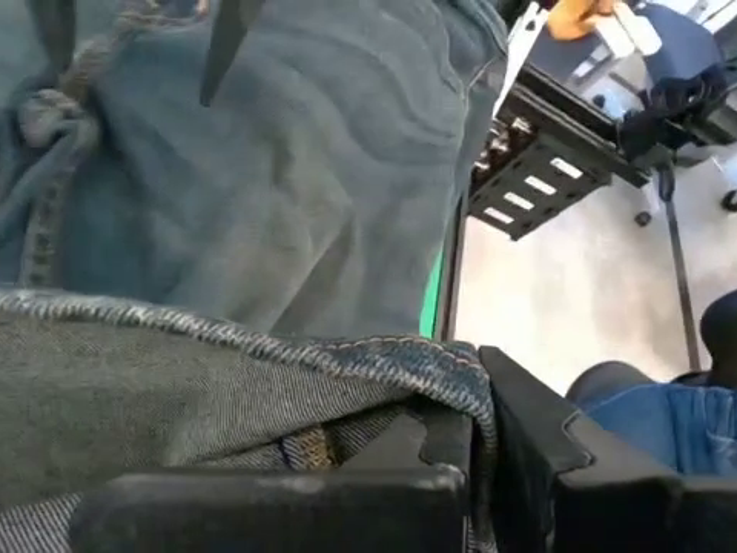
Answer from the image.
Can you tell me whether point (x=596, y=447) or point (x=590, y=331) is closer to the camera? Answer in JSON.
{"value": "point (x=596, y=447)"}
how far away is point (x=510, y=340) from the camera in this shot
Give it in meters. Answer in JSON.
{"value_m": 1.5}
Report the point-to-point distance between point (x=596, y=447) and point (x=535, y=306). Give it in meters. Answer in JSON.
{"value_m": 1.6}
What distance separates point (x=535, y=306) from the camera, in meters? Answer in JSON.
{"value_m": 1.6}
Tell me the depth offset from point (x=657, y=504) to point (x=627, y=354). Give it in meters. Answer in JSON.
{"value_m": 1.7}
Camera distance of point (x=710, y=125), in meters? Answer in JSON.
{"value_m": 0.5}
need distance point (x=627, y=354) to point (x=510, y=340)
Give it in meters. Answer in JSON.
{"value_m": 0.5}
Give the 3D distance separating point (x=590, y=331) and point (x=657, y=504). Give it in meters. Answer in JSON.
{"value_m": 1.8}
